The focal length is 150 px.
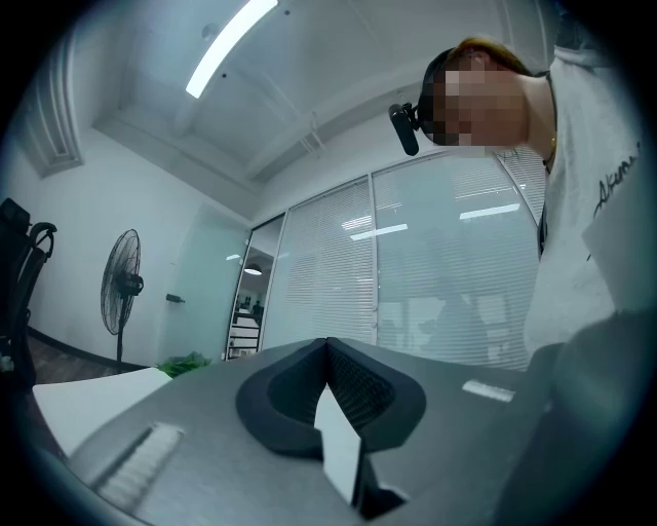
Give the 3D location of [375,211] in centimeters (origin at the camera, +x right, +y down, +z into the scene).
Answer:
(36.4, -39.9, 118.0)

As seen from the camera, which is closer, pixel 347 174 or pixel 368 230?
pixel 368 230

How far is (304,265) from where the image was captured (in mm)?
1411

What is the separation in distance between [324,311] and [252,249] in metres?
1.755

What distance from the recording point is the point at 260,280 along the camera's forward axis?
205.5 cm

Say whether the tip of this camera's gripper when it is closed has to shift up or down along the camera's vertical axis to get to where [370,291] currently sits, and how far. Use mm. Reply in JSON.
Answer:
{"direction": "down", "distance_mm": 146}

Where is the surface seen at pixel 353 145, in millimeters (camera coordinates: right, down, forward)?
(298, -1442, 1656)

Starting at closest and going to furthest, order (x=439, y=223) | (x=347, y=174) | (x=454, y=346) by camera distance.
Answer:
(x=454, y=346), (x=439, y=223), (x=347, y=174)

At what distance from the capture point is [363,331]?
2.995ft

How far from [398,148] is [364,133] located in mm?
709

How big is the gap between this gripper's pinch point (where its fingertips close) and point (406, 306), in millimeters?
879

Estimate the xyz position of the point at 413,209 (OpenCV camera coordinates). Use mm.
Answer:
(603, -375, 1010)

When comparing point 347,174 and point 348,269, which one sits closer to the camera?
point 348,269

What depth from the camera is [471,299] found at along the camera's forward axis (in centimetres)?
65.0

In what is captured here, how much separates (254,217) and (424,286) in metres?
2.693

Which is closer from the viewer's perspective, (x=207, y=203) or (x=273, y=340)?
(x=273, y=340)

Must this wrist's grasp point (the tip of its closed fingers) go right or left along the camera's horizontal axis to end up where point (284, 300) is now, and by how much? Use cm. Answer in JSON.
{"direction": "left", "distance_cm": 42.8}

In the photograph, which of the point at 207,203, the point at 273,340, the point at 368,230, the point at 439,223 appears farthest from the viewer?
the point at 207,203

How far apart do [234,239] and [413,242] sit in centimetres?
235.7

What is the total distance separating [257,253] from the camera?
216.8 centimetres

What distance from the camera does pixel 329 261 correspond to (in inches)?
50.15

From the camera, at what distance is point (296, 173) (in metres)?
2.198

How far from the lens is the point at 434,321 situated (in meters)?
0.727

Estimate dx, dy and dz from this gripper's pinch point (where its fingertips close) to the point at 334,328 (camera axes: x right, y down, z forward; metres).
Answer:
(0.023, 0.418, 0.921)

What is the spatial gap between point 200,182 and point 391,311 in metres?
2.921

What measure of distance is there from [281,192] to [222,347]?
245.9 centimetres

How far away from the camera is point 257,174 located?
246.9 cm
